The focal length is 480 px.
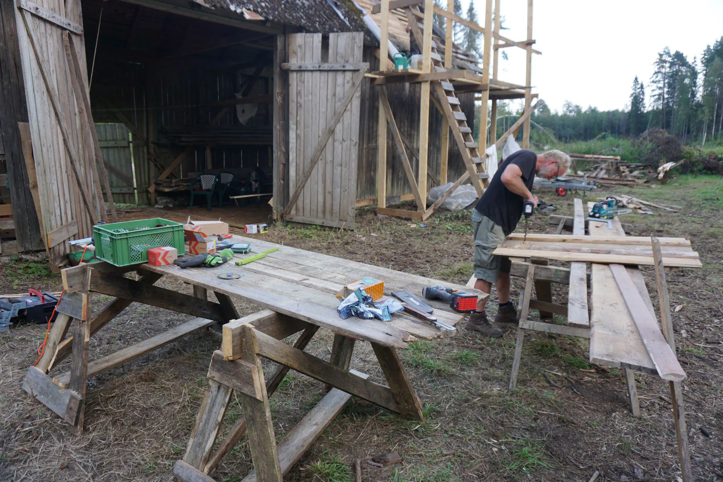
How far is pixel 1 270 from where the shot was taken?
19.6 ft

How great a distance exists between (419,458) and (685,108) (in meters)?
34.9

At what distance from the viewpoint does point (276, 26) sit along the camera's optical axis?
8.49 m

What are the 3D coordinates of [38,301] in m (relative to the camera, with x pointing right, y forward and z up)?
(-3.21, 4.80, -0.61)

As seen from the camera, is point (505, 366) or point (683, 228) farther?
point (683, 228)

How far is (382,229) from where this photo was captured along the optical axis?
9117mm

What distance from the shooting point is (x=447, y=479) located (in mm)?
2783

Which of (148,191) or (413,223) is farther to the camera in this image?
(148,191)

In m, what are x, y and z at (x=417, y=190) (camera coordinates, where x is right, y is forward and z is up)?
(1.13, 9.73, 1.01)

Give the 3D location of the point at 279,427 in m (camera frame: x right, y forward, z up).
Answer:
(-0.56, 3.28, -1.27)

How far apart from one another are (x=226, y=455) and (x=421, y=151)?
748 cm

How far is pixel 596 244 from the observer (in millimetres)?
4297

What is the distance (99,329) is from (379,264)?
148 inches

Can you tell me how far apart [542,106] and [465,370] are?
4556cm

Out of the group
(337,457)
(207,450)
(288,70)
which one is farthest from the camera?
(288,70)

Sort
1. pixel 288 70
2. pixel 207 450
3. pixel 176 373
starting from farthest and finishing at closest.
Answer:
pixel 288 70, pixel 176 373, pixel 207 450

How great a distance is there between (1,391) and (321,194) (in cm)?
595

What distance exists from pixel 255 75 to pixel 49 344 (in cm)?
1051

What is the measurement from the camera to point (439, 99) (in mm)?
9438

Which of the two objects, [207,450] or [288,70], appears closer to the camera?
[207,450]

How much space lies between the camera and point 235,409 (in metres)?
3.41

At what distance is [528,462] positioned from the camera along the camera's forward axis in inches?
115

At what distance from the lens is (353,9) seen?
10195mm
